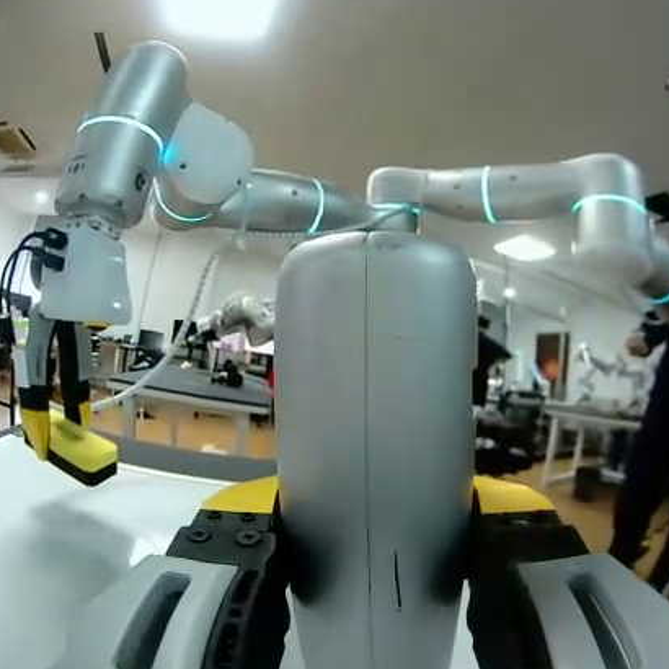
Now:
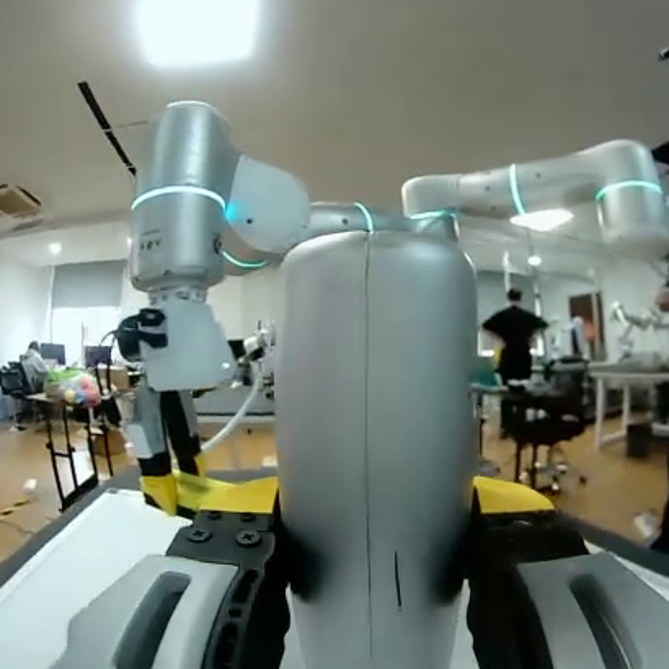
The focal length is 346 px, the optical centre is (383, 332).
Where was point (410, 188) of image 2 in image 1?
[377, 177]
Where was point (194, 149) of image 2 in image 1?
[148, 86]
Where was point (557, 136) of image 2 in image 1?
hidden
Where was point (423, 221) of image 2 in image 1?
[383, 211]
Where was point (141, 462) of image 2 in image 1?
[20, 391]
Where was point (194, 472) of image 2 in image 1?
[77, 420]
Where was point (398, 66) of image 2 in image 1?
[406, 72]
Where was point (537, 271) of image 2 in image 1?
[509, 302]
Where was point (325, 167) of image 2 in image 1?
[315, 162]
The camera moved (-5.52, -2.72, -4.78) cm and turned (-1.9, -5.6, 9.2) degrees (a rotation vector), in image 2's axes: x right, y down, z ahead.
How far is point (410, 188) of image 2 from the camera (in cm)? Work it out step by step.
Match in image 1: (377, 177)
Lens distortion: too large to triangulate
Depth by eye ≈ 63.1 cm
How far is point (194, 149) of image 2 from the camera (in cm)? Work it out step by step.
Match in image 1: (148, 86)
Lens distortion: too large to triangulate
Depth by eye ≈ 25.6 cm
